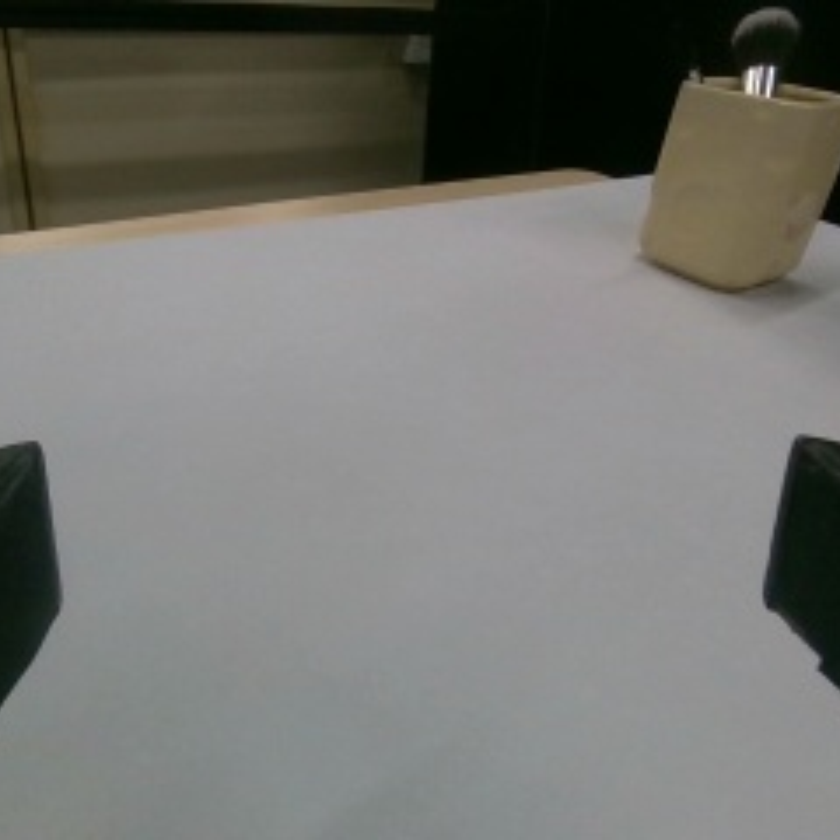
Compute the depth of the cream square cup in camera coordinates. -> 42.4 centimeters
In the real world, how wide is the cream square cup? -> 9.8 centimeters
